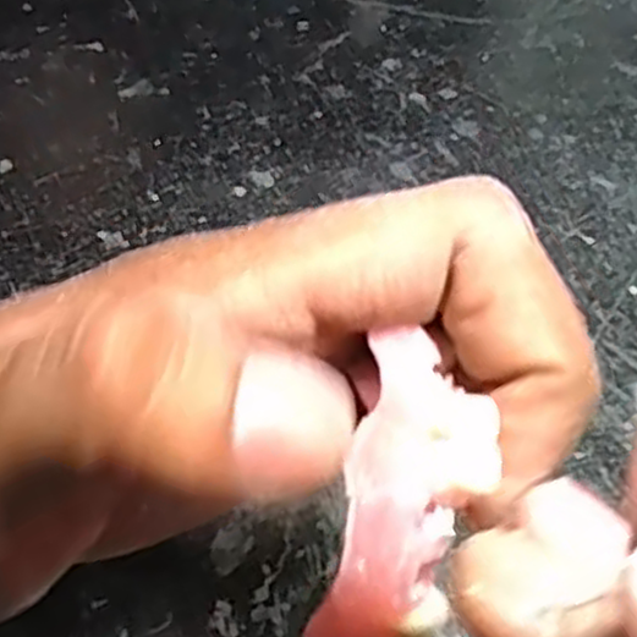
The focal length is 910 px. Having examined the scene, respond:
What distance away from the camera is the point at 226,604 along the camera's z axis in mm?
240

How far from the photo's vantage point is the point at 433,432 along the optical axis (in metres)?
0.128

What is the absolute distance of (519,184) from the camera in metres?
0.348

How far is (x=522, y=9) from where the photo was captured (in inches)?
16.40

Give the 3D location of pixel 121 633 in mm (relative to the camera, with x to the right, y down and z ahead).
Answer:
(-49, 77, 233)

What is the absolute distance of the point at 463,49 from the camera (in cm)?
39.4

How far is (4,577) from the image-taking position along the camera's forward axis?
0.415 feet

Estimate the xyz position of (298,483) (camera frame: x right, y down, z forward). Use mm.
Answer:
(-3, 20, 114)

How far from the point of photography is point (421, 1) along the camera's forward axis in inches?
16.24

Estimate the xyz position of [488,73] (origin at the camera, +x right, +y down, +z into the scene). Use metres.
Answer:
(0.073, -0.105, 0.385)

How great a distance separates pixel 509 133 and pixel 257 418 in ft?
0.915

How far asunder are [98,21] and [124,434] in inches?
12.81

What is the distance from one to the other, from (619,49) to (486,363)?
32.1cm

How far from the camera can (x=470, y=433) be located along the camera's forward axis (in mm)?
128

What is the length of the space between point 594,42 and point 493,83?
61 mm

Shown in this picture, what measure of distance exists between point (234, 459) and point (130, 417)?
14 mm

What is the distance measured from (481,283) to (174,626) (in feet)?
0.482

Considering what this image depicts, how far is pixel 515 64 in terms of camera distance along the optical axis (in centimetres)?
39.1
